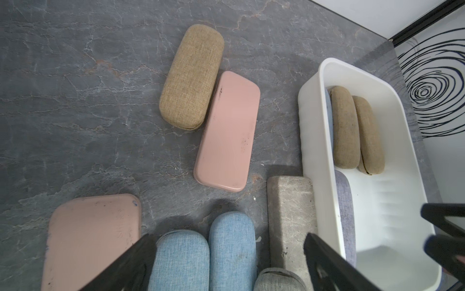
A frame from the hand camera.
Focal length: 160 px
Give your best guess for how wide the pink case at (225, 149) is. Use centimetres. Approx. 6.9 centimetres.
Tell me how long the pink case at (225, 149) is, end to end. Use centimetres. Approx. 16.0 centimetres.
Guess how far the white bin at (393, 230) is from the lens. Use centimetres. Approx. 33.6 centimetres.
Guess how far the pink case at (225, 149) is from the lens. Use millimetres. Approx. 215 millimetres.
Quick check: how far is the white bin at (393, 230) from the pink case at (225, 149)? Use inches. Approx. 15.6 inches.
